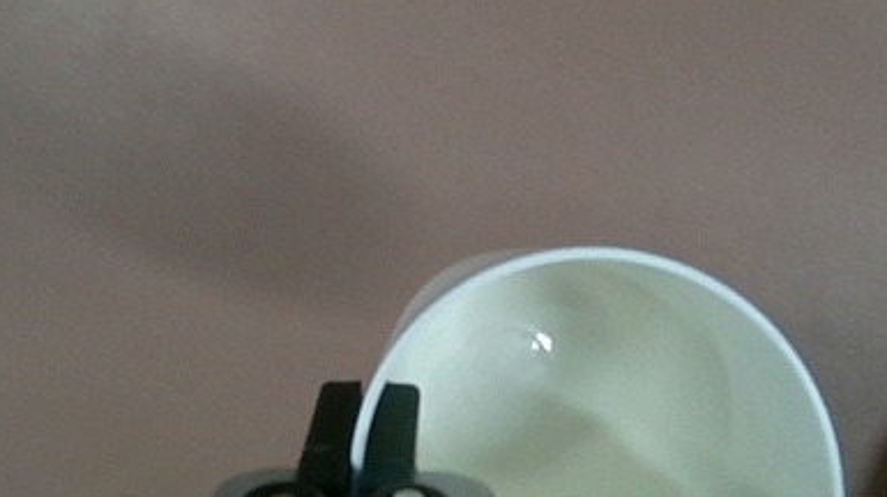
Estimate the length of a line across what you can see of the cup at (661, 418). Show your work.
Actual size ≈ 7.7 cm
Endpoints: (402, 331), (841, 479)
Size in the image = sqrt((841 - 402)^2 + (479 - 331)^2) = 463 px
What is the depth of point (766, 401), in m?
0.16
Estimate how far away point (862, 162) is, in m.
0.32
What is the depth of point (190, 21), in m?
0.33
